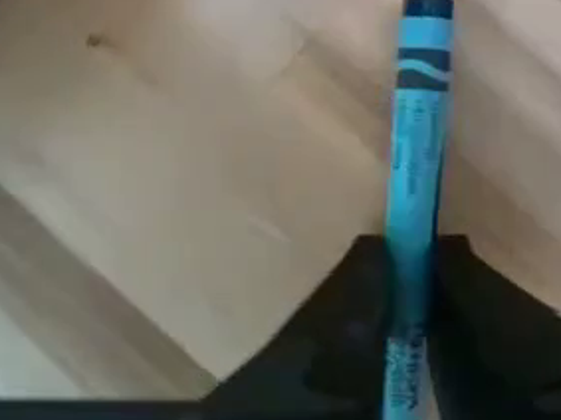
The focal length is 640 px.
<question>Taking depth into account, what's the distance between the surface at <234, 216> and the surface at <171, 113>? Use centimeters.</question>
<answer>2.0cm.</answer>
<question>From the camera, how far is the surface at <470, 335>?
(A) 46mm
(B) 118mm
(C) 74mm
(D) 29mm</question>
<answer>C</answer>
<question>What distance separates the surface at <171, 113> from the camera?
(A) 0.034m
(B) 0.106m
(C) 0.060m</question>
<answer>B</answer>
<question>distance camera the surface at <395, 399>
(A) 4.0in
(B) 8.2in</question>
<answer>A</answer>
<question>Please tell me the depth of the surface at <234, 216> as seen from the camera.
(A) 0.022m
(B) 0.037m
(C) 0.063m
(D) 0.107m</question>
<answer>D</answer>
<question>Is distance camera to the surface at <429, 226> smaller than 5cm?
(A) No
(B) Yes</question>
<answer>A</answer>
